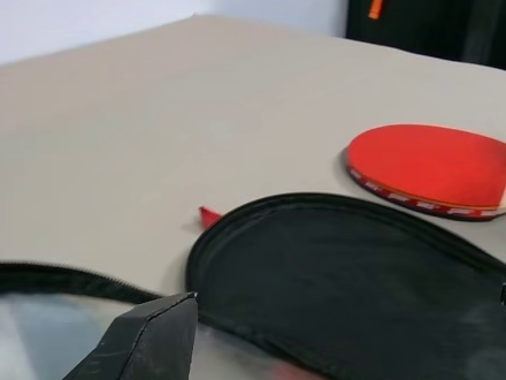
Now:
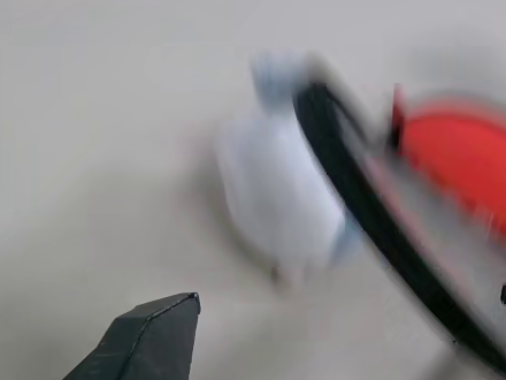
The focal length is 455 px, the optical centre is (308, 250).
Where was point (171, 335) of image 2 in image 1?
on the gripper
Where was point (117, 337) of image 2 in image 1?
on the gripper
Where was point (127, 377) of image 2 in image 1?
on the gripper
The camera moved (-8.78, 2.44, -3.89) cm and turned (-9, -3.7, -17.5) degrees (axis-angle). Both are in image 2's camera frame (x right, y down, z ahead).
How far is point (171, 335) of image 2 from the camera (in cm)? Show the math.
Same point in image 1: it moves with the camera, so can't triangulate
Depth ≈ 8.7 cm
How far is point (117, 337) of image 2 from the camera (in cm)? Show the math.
Same point in image 1: it moves with the camera, so can't triangulate
Depth ≈ 7.3 cm
